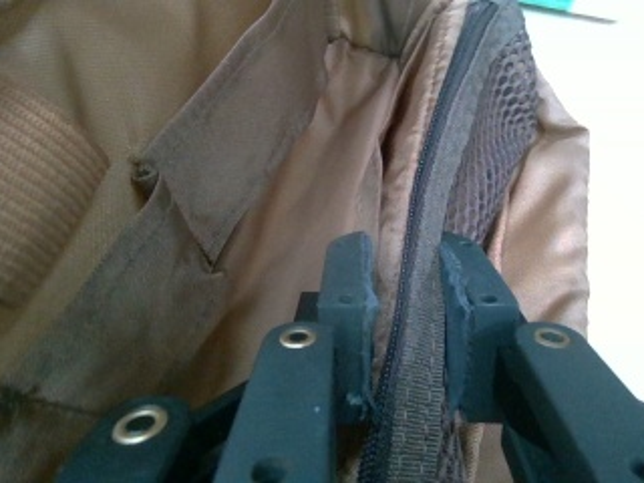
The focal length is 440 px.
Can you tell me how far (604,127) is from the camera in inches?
6.92

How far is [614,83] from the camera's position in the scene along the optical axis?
0.186 m

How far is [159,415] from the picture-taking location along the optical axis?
59 millimetres

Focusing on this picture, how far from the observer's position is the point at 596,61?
193 millimetres

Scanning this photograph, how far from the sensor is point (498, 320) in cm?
7.4

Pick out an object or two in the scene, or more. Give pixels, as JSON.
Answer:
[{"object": "ribbed band", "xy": [9, 206]}, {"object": "mesh panel", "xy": [494, 151]}]

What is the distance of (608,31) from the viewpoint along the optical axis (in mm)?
202

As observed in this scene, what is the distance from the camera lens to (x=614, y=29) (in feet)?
0.664
